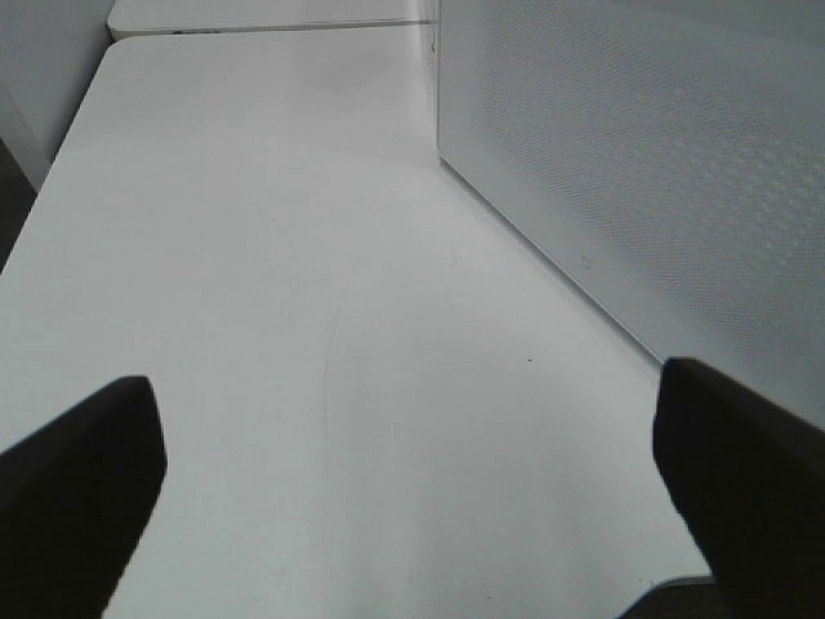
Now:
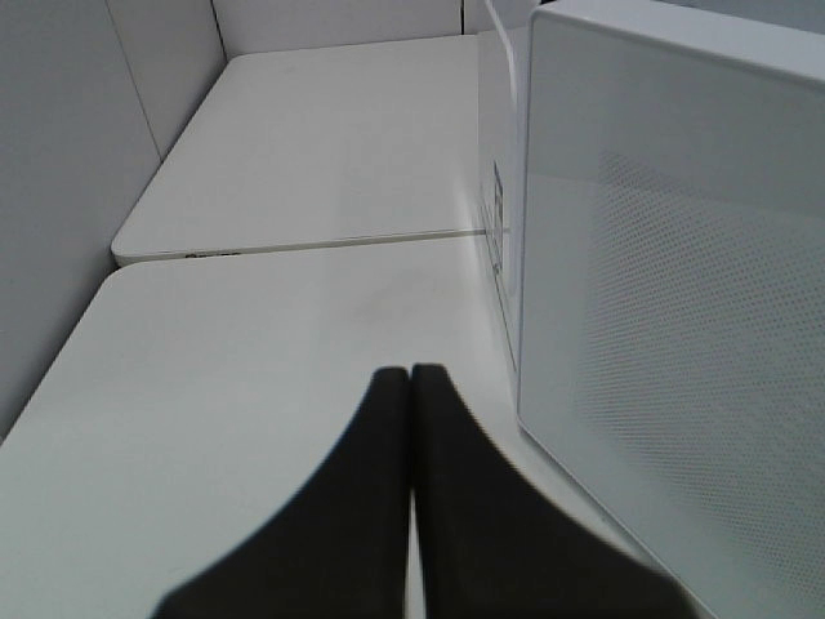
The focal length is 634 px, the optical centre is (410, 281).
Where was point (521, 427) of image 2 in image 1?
[440, 157]
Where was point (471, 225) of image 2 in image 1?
[417, 15]
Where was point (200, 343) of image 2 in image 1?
[196, 101]
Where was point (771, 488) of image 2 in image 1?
[569, 156]
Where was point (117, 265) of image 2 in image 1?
[113, 38]
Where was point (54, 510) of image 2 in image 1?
[104, 205]
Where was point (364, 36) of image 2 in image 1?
out of view
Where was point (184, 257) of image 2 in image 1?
[173, 33]
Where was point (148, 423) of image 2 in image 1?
[164, 154]
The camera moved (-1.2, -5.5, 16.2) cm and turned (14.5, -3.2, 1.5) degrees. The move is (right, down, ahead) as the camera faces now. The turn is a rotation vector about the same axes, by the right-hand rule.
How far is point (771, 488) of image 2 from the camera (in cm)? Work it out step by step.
Same point in image 1: (569, 156)
Lens distortion: small
Without the rotation = (569, 156) rotated by (-14.5, 3.2, -1.5) degrees = (603, 313)
Shift in y = 313 - 488 = -175 px
Pixels from centre = 313 - 281 = 32 px
Depth = (focal length * move down - pixels from centre * move ahead) / shift = (634 * (-5.5) - 32 * 16.2) / (-175) = (-3487 - 518.4) / (-175) = -4005.4 / (-175) = 22.9 cm
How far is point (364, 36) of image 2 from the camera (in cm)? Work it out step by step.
Same point in image 1: out of view, so can't triangulate
Depth by eye ~ 108.5 cm
